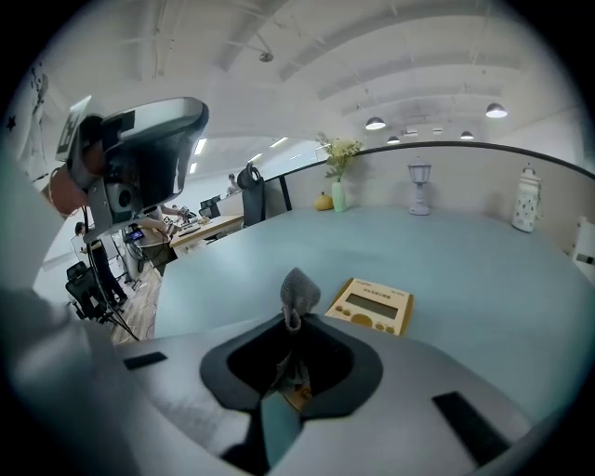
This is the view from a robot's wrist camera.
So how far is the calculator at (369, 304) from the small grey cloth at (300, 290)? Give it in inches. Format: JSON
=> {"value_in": 3.4}
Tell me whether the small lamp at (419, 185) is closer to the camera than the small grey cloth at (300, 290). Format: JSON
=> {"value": false}
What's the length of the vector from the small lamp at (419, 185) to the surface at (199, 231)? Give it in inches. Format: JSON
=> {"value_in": 59.6}
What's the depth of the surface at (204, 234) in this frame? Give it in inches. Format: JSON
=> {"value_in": 42.9}
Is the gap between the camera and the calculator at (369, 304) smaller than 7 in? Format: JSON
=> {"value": true}
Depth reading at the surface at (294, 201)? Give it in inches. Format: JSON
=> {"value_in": 36.7}
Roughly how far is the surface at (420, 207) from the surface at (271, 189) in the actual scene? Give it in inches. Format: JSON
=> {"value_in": 36.7}
